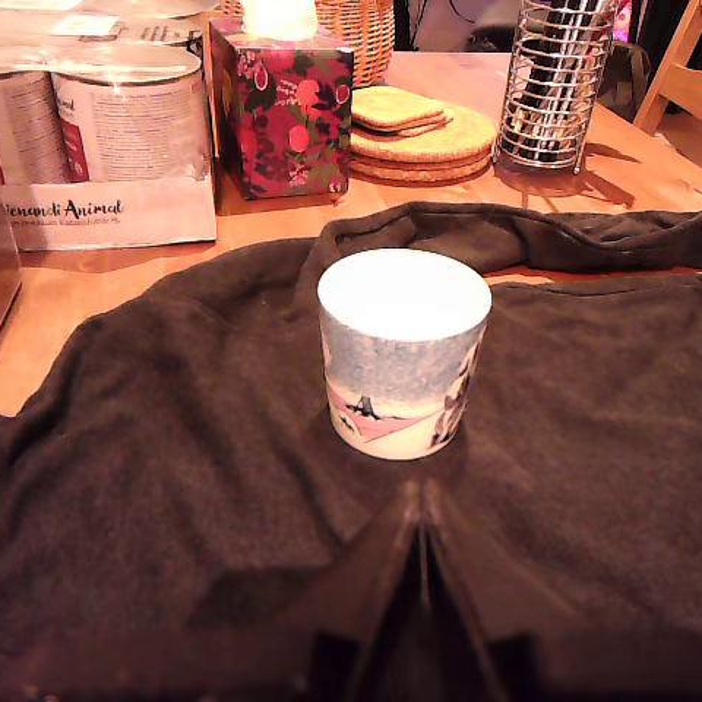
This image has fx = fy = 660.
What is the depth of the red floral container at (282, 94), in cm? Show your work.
Actual size: about 12.1 cm
Edge pixels: (282, 41), (282, 195)
Apparent size = 195 - 41 = 154 px
Depth = focal length * actual size / apparent size = 660 * 12.1 / 154 = 51.9 cm
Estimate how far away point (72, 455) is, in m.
0.31
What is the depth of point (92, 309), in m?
0.42
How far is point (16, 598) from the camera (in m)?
0.25
